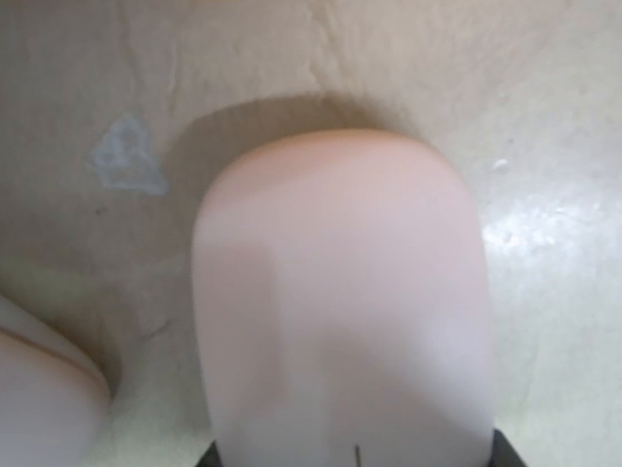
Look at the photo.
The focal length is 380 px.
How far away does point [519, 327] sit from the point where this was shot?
9.2 cm.
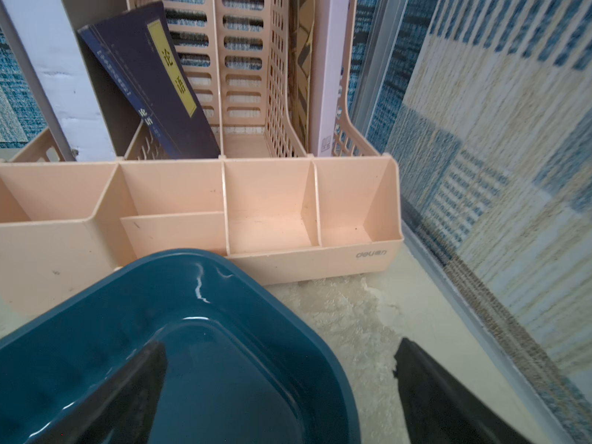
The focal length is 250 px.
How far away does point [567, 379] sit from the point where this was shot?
21.5 cm.
